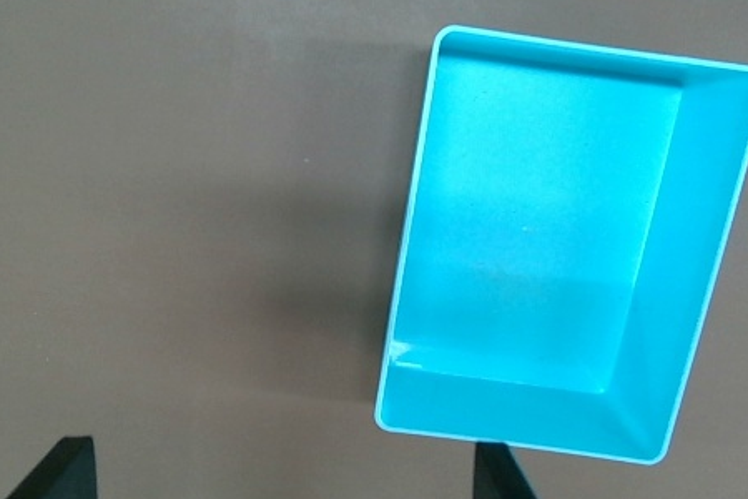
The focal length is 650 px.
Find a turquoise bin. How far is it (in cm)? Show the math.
Pixel: (579, 180)
Endpoints: (406, 222), (716, 271)
Apparent size = √((716 − 406)² + (271 − 222)²) = 314 px
True size ≈ 25.1 cm
Distance = focal length × true size ÷ apparent size = 650 × 25.1 ÷ 314 = 52.0 cm
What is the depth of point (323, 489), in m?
0.655
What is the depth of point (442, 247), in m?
0.593
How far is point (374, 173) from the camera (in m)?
0.578
